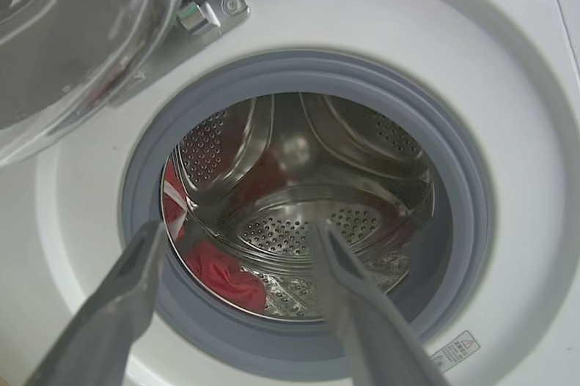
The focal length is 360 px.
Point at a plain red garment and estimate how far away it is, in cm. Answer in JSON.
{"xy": [232, 283], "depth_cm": 54.6}
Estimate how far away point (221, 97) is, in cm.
30.6
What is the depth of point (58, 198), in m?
0.37
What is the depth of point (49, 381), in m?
0.06
